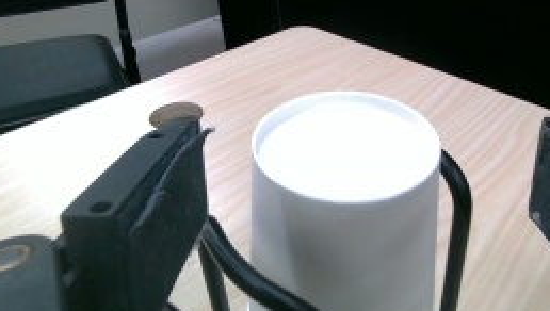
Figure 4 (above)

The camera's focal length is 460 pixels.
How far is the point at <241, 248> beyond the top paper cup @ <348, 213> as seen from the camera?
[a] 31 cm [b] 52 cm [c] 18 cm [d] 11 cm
c
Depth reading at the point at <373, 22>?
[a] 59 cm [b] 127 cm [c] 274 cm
b
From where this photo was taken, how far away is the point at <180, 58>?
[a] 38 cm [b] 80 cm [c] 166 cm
c
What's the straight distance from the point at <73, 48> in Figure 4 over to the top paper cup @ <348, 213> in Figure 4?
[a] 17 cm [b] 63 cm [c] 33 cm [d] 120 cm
d
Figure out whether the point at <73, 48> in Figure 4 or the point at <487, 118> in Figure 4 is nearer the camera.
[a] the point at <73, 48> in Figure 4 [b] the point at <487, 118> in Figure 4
b
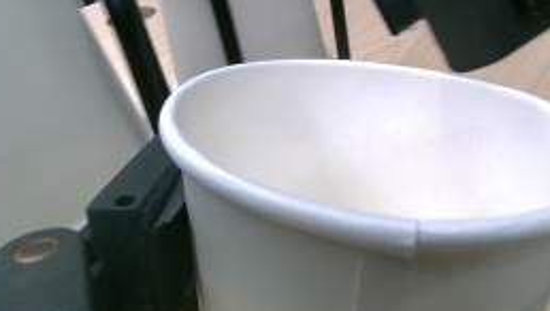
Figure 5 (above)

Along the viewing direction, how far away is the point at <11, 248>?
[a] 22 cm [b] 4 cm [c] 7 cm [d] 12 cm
c
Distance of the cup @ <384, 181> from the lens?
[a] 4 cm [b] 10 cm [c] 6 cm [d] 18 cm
b
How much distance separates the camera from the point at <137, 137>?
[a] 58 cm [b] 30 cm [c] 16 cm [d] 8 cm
c
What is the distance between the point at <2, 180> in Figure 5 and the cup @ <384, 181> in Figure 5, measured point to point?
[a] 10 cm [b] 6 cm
a
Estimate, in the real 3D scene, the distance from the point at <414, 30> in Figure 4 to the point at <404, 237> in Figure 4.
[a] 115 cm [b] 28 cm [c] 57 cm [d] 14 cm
a
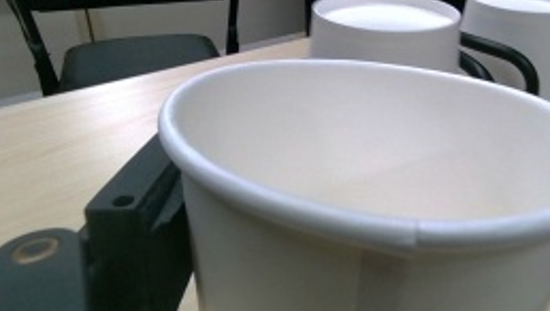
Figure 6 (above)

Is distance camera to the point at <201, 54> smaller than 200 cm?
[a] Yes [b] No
a
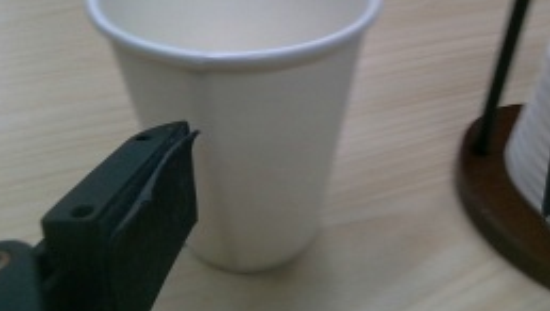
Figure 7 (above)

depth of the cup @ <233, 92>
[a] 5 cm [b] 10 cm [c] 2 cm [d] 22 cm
b
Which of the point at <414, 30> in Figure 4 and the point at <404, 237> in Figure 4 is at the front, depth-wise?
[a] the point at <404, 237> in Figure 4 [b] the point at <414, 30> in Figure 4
a
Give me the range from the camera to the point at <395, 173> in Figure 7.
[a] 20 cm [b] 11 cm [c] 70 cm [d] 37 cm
a
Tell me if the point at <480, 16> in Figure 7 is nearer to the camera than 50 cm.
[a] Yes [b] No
a
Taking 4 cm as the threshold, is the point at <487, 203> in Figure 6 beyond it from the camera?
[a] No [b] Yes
b
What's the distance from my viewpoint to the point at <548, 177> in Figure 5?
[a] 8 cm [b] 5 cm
a
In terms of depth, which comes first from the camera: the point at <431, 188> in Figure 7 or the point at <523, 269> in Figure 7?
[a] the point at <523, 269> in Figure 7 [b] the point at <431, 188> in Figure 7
a
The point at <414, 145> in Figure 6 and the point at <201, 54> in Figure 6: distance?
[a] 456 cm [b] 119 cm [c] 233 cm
b
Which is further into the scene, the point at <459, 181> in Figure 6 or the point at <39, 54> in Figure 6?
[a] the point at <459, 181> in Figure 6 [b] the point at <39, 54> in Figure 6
b
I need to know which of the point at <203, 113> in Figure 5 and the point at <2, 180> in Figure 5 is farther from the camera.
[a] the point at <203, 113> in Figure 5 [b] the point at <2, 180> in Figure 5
b
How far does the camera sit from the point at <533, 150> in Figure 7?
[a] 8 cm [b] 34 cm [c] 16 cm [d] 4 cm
c
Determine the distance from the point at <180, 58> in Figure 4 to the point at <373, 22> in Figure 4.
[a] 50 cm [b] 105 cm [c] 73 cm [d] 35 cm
c
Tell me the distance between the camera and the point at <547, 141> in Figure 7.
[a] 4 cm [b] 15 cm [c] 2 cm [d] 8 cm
b
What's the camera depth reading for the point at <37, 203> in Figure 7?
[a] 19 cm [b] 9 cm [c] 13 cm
a
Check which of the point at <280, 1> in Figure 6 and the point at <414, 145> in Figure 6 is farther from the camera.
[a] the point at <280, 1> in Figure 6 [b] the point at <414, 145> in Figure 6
a
